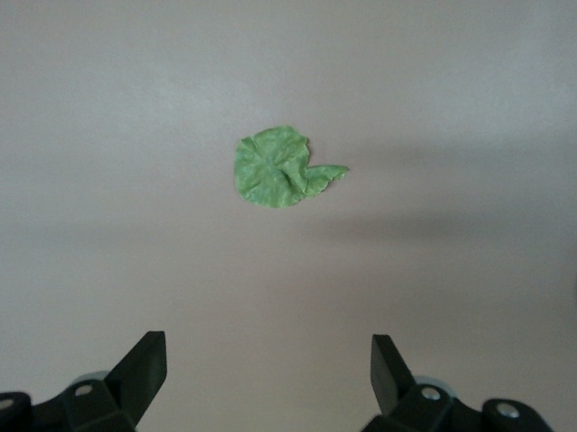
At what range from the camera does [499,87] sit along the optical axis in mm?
436

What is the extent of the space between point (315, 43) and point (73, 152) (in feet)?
1.177

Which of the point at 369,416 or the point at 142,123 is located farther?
the point at 369,416

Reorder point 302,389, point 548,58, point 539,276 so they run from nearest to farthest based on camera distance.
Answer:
point 548,58
point 539,276
point 302,389

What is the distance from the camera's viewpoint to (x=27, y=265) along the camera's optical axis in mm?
524

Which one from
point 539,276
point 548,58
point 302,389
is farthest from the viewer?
point 302,389

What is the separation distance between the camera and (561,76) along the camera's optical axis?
430 millimetres

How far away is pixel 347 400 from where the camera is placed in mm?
556

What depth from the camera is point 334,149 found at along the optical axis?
464mm

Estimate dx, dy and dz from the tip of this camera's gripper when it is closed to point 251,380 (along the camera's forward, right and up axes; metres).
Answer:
(0.390, -0.052, -0.194)

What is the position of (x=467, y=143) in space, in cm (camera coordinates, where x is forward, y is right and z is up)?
(45.4, 23.0, 10.0)

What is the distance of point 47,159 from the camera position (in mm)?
484

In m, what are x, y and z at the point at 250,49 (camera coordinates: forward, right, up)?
(0.439, -0.052, 0.215)

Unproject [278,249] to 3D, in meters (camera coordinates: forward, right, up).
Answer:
(0.501, -0.019, -0.043)

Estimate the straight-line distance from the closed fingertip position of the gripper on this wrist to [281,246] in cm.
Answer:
33.6

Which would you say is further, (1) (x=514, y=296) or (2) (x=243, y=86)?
(1) (x=514, y=296)

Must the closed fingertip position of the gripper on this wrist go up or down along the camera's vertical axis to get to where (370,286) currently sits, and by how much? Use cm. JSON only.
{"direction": "down", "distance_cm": 3.5}

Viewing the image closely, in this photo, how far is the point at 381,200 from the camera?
47.7 cm

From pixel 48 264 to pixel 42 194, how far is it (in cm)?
10.6

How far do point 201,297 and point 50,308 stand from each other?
24.3 cm

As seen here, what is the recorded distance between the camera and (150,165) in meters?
0.480

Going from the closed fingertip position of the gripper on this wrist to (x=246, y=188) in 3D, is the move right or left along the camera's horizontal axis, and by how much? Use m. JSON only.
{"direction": "left", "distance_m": 0.051}

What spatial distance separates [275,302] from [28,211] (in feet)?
1.259

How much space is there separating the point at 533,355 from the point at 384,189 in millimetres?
346

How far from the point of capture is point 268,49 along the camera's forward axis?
438 mm

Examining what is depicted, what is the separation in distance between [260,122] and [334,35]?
141mm

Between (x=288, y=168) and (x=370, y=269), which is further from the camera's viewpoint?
(x=370, y=269)
